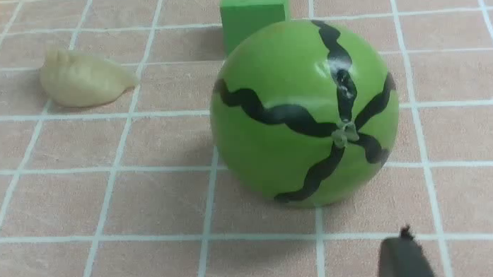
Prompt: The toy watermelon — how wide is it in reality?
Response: Roughly 7.3cm.

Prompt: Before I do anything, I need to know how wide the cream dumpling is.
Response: Around 2.9cm across.

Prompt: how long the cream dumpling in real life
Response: I'd guess 4.9cm.

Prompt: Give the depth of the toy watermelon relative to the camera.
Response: The toy watermelon sits about 23.0cm away.

